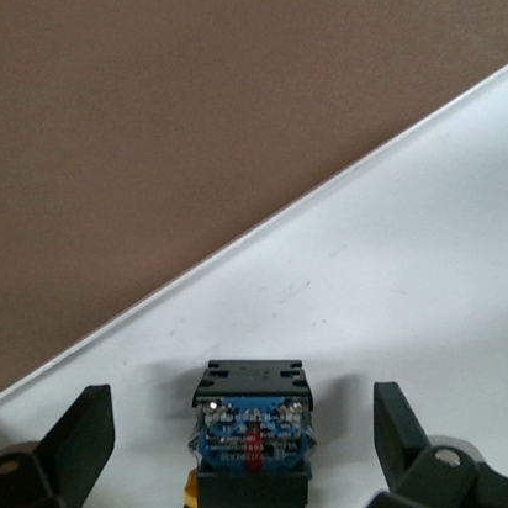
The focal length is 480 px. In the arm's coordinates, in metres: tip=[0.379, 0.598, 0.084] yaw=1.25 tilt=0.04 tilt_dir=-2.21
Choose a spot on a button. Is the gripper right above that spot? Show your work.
Button: at (249, 429)
Going straight down, the gripper lands at: (242, 395)
Offset right in the picture ~ 0.004 m
Offset up in the picture ~ -0.001 m
Picture right, in the arm's axes = (cos(yaw), sin(yaw)) = (cos(1.25), sin(1.25)) = (0.315, 0.949)
Picture up, in the arm's axes = (-sin(yaw), cos(yaw)) = (-0.949, 0.315)
Move = offset right * picture right + offset up * picture up = 0.004 * (0.315, 0.949) + (-0.001) * (-0.949, 0.315) = (0.002, 0.003) m
New position = tip + move = (0.379, 0.598) + (0.002, 0.003) = (0.381, 0.601) m
Length of the move = sqrt(0.002**2 + 0.003**2) = 0.004 m
Lined up (within 0.02 m)? 0.004 < 0.02, so yes
